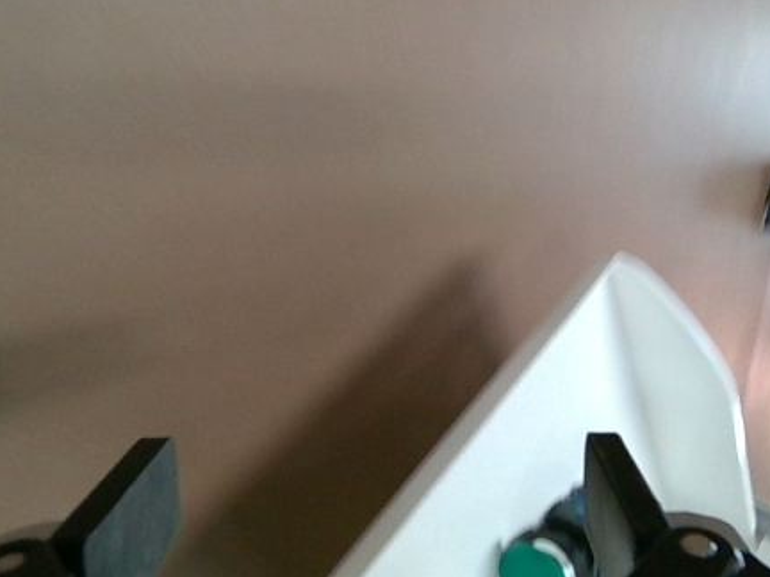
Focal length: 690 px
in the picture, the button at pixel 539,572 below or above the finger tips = below
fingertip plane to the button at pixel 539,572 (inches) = 6.0
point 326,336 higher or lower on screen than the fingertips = higher
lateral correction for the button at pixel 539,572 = right
